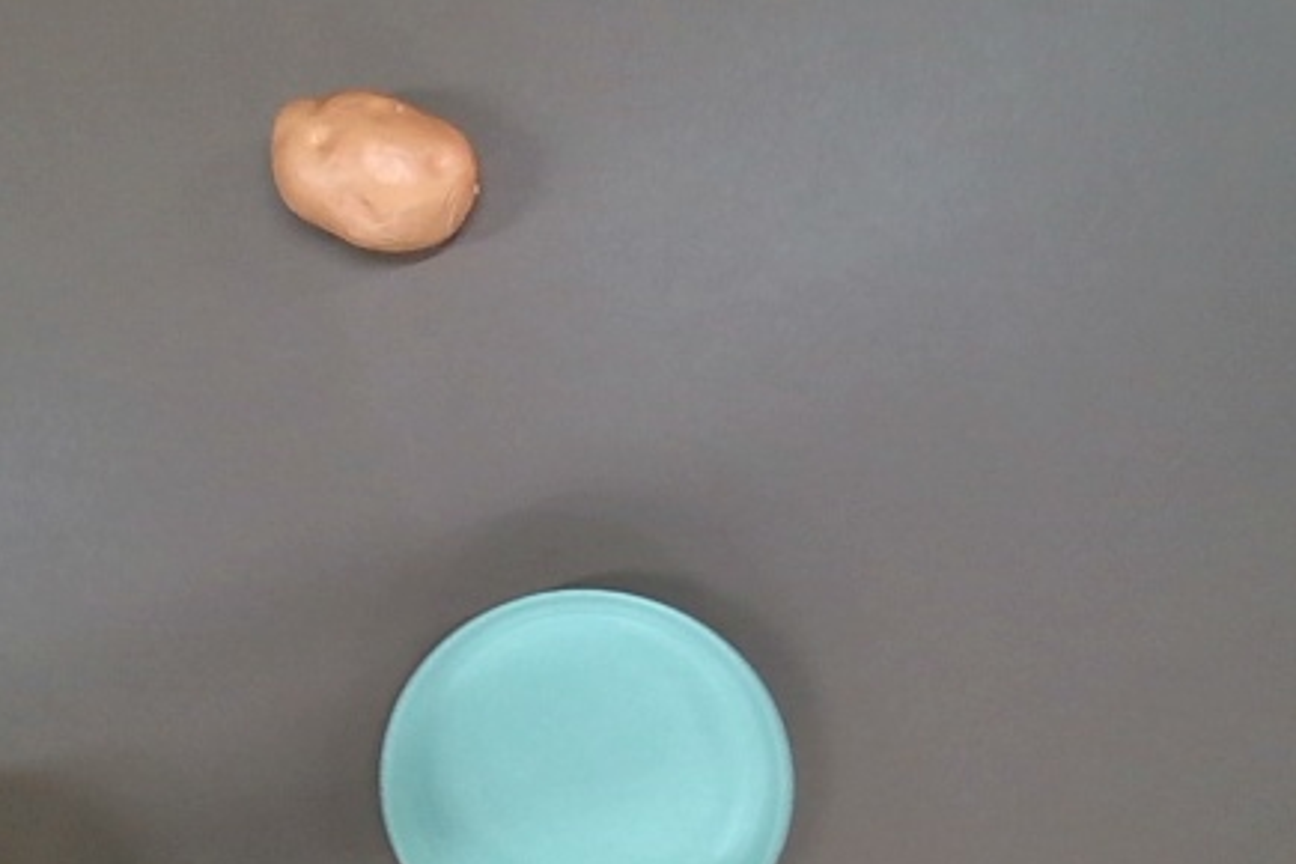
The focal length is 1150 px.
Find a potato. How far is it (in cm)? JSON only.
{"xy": [376, 171], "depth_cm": 48.8}
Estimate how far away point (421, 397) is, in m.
0.56
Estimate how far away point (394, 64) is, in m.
0.54
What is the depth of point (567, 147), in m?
0.54
